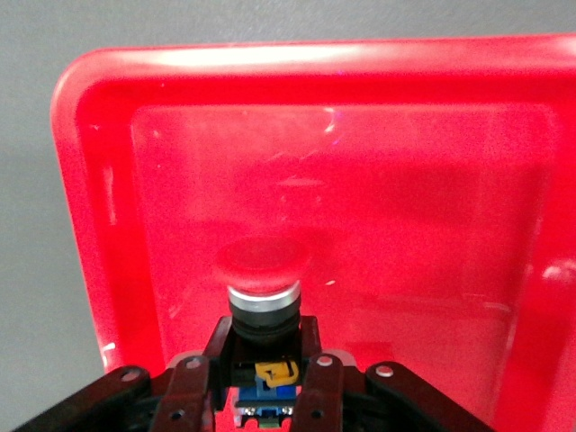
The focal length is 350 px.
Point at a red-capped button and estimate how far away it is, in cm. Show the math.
Position in the image: (258, 265)
Opposite edges: (216, 265), (306, 265)
Apparent span = 306 - 216 = 90 px
Real span ≈ 3.4 cm
Distance = focal length × real span / apparent span = 350 × 3.4 / 90 = 13.2 cm
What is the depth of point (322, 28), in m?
0.16
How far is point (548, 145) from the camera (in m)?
0.16
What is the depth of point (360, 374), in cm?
11.8
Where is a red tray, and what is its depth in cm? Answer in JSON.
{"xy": [417, 159], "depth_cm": 17.5}
